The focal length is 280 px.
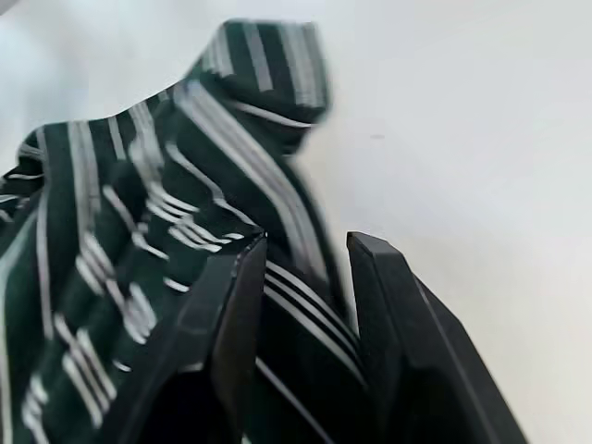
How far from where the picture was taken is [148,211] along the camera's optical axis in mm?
125

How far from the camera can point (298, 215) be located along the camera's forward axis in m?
0.112

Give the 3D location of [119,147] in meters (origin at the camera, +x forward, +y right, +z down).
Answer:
(0.152, -0.096, -0.049)

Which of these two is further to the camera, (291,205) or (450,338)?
(291,205)

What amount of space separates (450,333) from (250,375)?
0.163ft

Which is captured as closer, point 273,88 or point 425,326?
point 425,326

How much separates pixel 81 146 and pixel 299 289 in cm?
15.3

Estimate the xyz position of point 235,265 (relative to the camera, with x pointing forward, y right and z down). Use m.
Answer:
(0.071, -0.016, 0.007)

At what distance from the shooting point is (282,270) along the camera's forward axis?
4.00 inches

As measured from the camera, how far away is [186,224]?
0.115 metres

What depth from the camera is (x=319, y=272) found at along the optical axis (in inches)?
4.16

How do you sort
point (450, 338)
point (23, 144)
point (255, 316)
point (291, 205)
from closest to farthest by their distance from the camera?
point (450, 338)
point (255, 316)
point (291, 205)
point (23, 144)

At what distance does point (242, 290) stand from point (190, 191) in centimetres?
6.8

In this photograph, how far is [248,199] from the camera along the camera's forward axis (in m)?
0.113

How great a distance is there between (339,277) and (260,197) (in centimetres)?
4.4

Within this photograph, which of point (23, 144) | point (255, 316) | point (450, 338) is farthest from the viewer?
point (23, 144)

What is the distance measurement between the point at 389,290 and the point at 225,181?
81 millimetres

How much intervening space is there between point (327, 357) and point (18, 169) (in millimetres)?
213

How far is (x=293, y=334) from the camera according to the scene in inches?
3.57

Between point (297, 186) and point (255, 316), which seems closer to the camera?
point (255, 316)

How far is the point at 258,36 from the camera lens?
137mm

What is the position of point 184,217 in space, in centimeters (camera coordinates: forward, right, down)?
(11.7, -4.7, -0.8)

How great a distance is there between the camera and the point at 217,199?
0.387 feet
